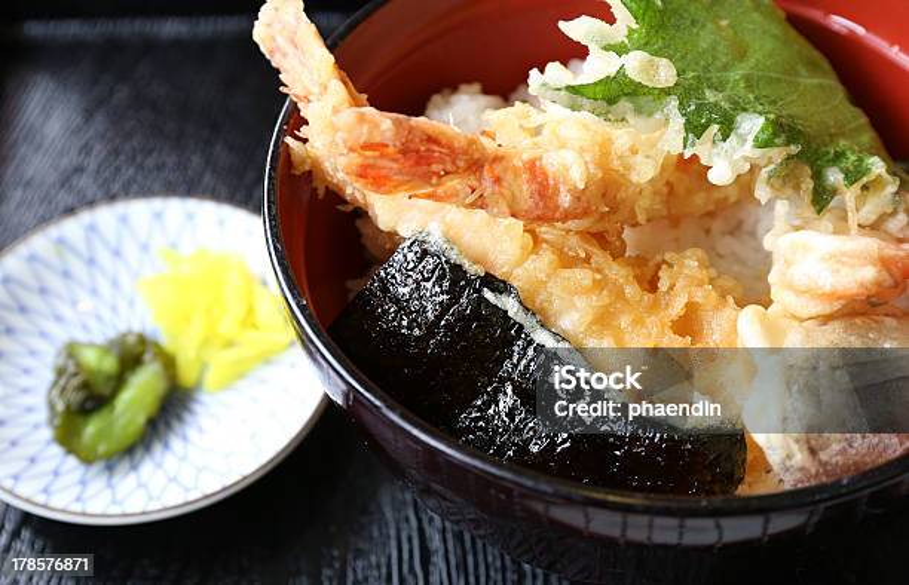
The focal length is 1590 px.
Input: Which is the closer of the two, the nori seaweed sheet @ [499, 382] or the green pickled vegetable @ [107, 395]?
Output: the nori seaweed sheet
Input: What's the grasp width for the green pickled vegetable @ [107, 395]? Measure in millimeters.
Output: about 35 mm
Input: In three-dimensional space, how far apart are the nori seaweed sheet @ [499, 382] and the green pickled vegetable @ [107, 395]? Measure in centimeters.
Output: about 12 cm
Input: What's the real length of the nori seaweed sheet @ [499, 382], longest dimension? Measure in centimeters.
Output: about 9 cm
